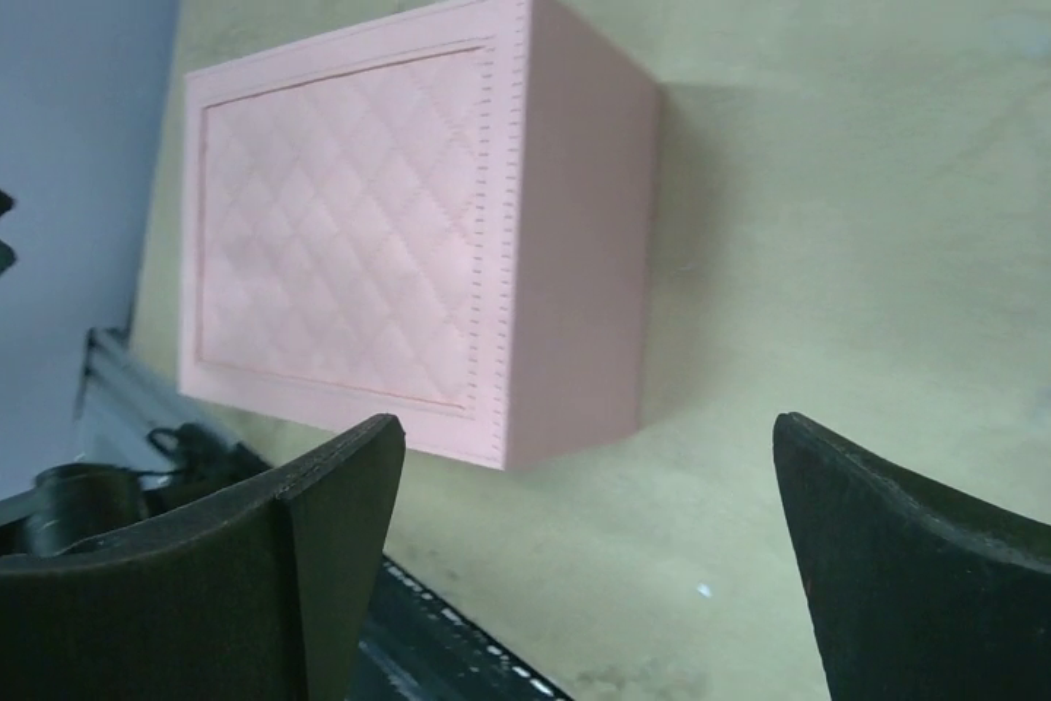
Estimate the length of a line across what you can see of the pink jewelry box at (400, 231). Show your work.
True span ≈ 24.2 cm
Opposite edges: (183, 226), (648, 237)
Apparent span = sqrt((648 - 183)^2 + (237 - 226)^2) = 465 px
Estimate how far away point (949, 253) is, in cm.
24.4
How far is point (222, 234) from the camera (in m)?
0.314
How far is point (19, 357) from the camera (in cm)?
57.7
